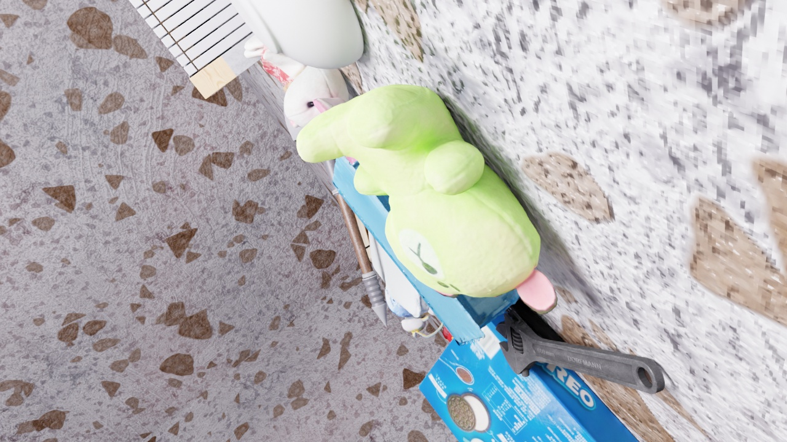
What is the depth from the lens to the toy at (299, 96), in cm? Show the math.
Edges: (253, 36), (304, 126)
Physical span across the view ≈ 12.1 cm
Apparent span = √((304 − 253)² + (126 − 36)²) = 103 px
Focal length ≈ 560 px
Depth = focal length × physical span / apparent span = 560 × 12.1 / 103 = 65.8 cm
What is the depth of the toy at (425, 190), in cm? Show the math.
Edges: (346, 101), (548, 311)
Physical span across the view ≈ 22.1 cm
Apparent span = √((548 − 346)² + (311 − 101)²) = 291 px
Depth = focal length × physical span / apparent span = 560 × 22.1 / 291 = 42.5 cm
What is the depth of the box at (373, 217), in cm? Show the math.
Edges: (335, 160), (514, 303)
Physical span across the view ≈ 23.6 cm
Apparent span = √((514 − 335)² + (303 − 160)²) = 229 px
Depth = focal length × physical span / apparent span = 560 × 23.6 / 229 = 57.7 cm
